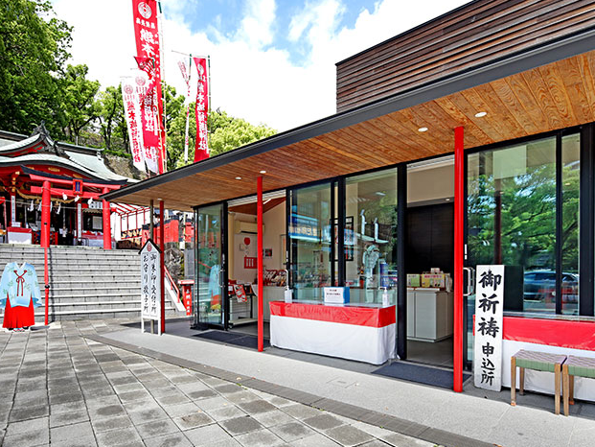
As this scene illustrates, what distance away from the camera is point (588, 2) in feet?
17.7

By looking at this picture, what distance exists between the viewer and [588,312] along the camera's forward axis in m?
4.14

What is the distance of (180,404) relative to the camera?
3799mm

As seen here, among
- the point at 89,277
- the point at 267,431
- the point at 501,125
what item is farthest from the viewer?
the point at 89,277

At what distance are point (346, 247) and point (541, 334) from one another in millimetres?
2765

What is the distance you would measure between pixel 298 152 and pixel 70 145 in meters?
20.6

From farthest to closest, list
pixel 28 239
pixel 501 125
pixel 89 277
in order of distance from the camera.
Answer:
pixel 28 239 > pixel 89 277 > pixel 501 125

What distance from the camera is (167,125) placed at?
1116 inches

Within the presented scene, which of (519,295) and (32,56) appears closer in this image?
(519,295)

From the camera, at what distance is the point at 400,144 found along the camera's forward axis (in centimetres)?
467

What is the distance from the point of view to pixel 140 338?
7.14 m

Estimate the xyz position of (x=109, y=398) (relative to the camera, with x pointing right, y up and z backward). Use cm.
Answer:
(-195, -181, -394)

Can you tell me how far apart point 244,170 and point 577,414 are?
14.8 ft

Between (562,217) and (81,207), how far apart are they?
19.4 metres

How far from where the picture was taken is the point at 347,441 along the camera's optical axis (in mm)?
3071

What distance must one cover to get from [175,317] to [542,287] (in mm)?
8243

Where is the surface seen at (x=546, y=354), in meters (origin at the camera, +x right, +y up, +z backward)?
(2.32, -1.22, -3.91)

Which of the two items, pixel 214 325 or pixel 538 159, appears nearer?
pixel 538 159

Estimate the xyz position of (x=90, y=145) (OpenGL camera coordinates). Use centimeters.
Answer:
(-1777, 671, -3197)

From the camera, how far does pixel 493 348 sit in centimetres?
420

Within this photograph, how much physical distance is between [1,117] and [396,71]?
23.0 metres

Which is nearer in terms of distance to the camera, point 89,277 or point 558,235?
point 558,235

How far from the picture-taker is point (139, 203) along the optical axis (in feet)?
26.8
